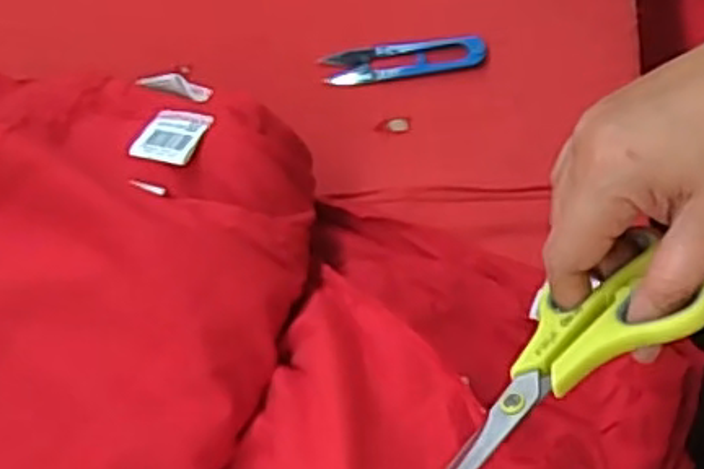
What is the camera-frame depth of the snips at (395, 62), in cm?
59.0
